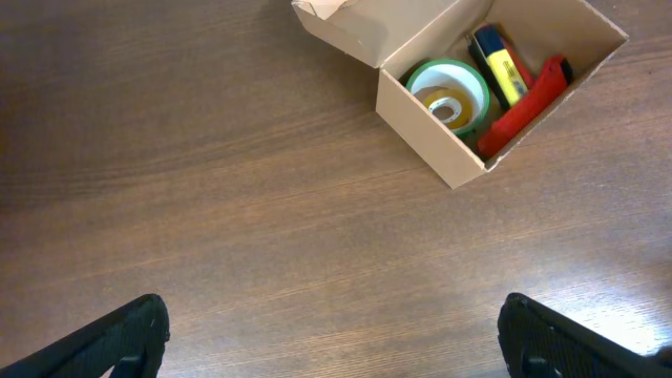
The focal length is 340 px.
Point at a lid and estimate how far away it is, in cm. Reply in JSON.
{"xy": [368, 26], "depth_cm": 33.8}
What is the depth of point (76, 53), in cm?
47.0
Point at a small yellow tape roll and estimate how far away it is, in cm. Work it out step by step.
Location: (452, 99)
Edges: (436, 91), (467, 122)
Apparent size = sqrt((467 - 436)^2 + (122 - 91)^2) = 44 px
True size: about 5.3 cm
Depth = focal length * true size / apparent size = 340 * 5.3 / 44 = 41.0 cm
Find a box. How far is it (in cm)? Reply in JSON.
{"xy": [393, 33], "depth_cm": 32.8}
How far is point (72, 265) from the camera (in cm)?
41.3
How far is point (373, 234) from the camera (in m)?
0.397
